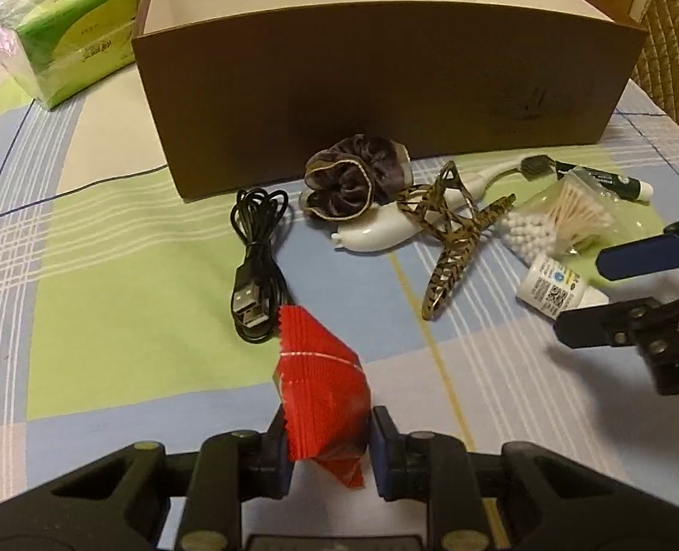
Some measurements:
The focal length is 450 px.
the point at (x=526, y=303) depth value (centimetres): 23.4
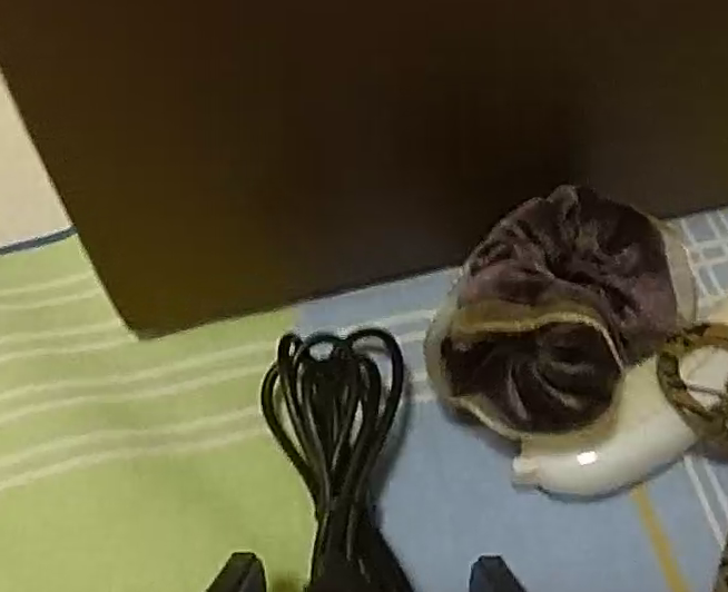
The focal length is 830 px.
the point at (x=483, y=25) depth value (centimetres): 15.2
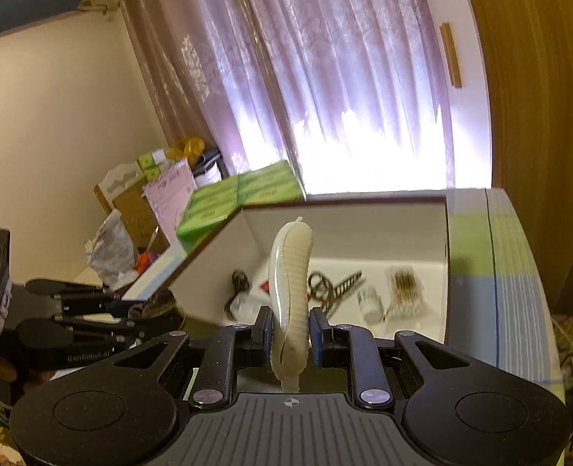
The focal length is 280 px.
the point at (x=331, y=170) depth value (centimetres): 158.8
